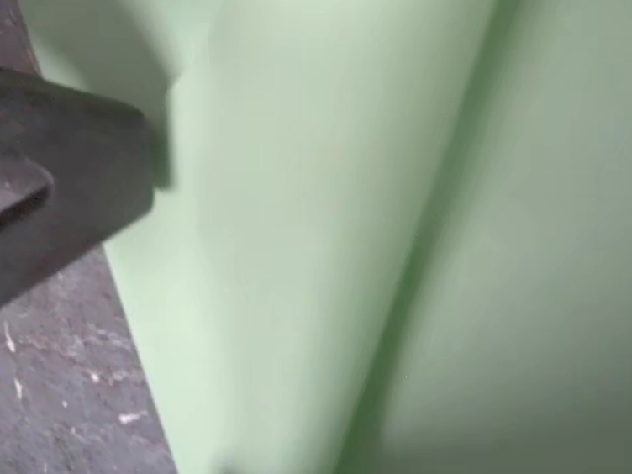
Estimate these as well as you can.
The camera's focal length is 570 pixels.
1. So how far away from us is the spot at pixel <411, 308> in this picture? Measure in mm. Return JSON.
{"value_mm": 66}
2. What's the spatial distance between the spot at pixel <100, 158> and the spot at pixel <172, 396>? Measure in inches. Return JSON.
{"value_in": 1.7}
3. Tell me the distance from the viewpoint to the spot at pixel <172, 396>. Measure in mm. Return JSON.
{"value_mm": 99}
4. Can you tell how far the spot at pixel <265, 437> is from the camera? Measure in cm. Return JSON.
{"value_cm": 8.5}
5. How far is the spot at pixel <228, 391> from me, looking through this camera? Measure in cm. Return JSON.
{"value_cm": 8.8}
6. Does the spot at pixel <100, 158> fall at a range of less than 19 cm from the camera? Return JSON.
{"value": true}
